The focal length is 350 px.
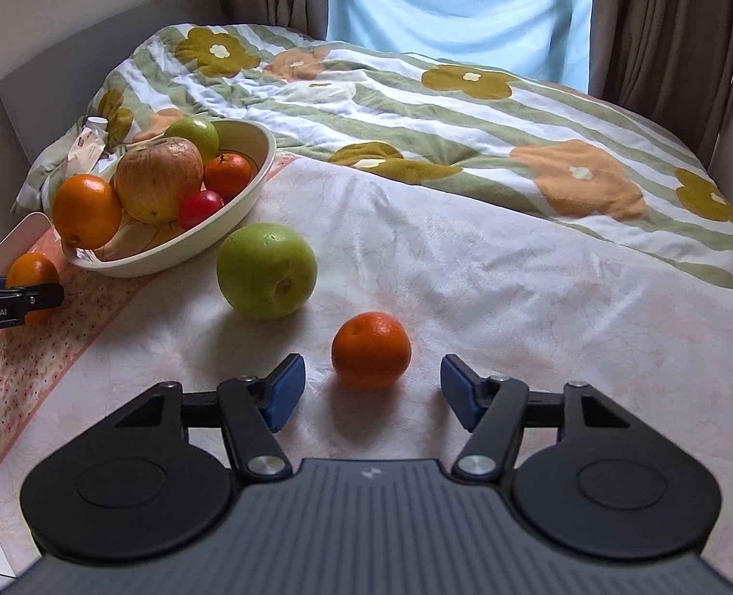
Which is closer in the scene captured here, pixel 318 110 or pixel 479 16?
pixel 318 110

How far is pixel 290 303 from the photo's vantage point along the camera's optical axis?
0.597 ft

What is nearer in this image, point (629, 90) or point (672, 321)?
point (672, 321)

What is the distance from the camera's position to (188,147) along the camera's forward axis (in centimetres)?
22.4

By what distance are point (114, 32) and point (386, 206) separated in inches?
56.14

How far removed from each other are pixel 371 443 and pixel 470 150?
64.1 centimetres

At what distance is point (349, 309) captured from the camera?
19.8cm

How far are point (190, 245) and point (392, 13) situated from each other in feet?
4.892

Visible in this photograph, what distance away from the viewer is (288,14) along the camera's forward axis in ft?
3.857

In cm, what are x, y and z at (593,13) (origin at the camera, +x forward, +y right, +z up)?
(73.0, 77.7, 94.9)

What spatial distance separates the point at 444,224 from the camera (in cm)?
23.4

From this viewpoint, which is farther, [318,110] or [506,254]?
[318,110]

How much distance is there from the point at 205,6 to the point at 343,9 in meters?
0.643

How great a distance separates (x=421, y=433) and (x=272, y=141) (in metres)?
0.233

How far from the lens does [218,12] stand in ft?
3.811

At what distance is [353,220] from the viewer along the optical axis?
0.243m

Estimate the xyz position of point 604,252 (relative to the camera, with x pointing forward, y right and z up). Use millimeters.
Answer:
(217, 172, 30)

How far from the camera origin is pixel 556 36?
37.00 inches

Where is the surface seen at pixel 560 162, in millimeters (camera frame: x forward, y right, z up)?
(599, 387, 264)

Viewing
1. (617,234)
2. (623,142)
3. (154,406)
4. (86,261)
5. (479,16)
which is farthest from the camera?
(479,16)

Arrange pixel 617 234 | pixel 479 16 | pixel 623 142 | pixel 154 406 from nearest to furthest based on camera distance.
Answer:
pixel 154 406 → pixel 617 234 → pixel 623 142 → pixel 479 16

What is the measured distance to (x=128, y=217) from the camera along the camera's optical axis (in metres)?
0.246
